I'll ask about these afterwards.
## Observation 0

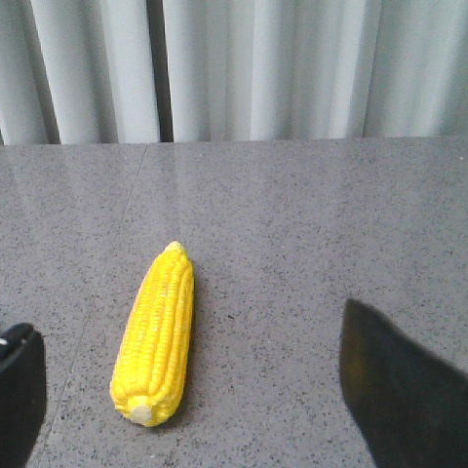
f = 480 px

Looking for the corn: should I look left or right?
Left
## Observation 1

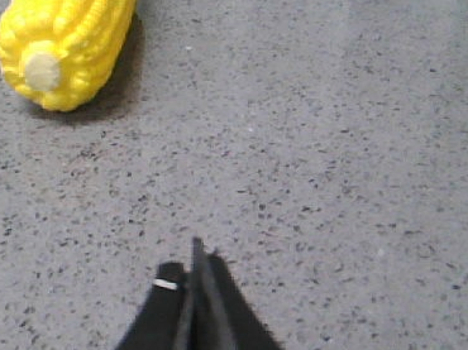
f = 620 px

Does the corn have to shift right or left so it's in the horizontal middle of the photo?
Right
